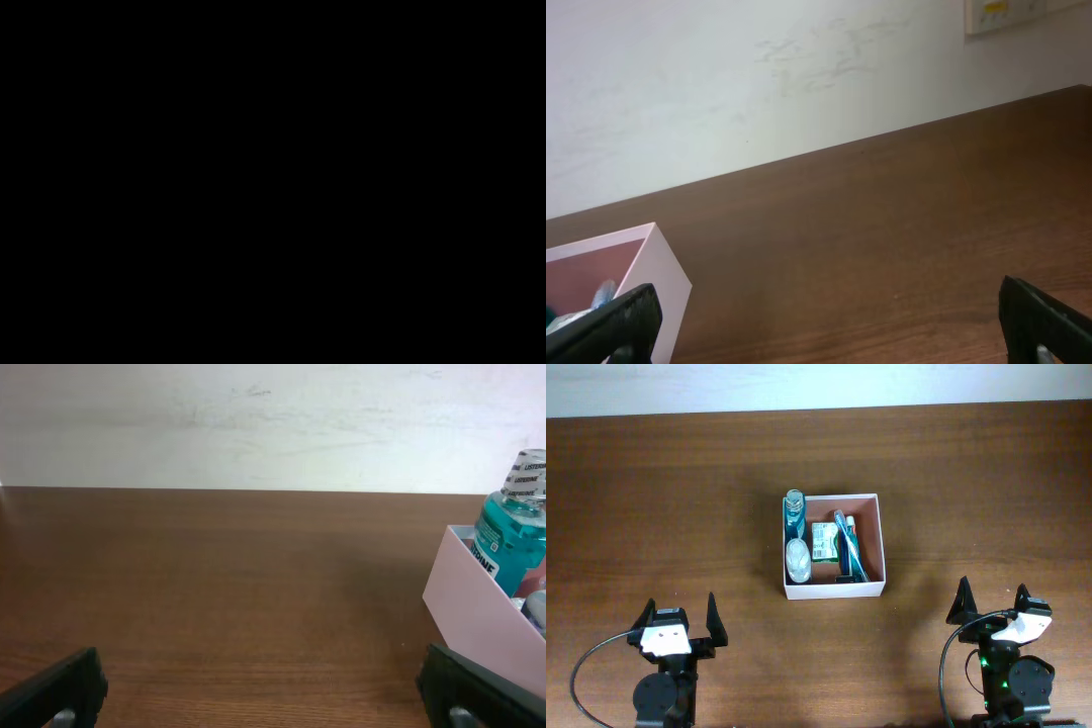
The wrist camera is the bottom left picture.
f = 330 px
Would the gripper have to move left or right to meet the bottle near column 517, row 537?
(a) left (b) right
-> b
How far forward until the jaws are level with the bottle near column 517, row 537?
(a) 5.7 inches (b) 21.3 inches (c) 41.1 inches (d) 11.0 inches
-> a
